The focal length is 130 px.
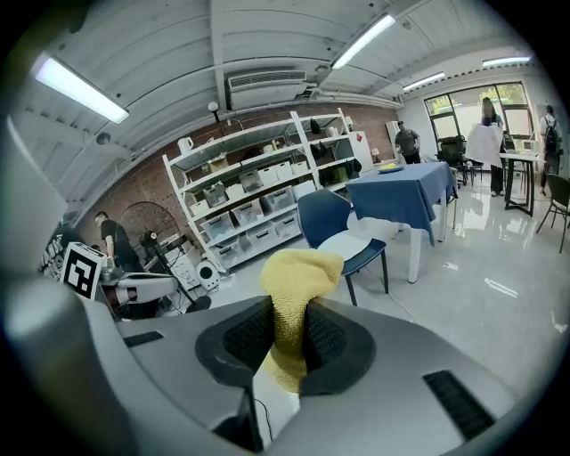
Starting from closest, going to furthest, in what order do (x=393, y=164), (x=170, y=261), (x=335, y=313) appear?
(x=335, y=313), (x=393, y=164), (x=170, y=261)

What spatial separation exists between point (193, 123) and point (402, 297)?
3.575m

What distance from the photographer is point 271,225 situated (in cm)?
190.1

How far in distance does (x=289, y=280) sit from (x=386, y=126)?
5.437 meters

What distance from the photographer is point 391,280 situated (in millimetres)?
889

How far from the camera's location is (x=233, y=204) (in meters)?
2.029

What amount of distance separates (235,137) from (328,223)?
5.630 ft

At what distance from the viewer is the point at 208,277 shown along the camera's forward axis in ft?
5.531

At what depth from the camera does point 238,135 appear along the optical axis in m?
1.572

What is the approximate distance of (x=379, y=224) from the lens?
166.6cm

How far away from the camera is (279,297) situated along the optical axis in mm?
95

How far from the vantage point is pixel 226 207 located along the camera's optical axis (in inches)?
79.84

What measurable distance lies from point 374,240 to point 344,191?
6.151ft

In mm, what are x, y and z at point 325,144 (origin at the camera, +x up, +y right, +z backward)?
(1641, 732, -2303)

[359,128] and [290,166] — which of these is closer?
[290,166]

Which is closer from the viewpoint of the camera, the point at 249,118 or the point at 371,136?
the point at 249,118

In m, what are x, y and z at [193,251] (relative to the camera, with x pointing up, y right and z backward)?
(-0.381, -1.605, -2.008)

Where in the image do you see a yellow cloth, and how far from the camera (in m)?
(293, 286), 0.097 m
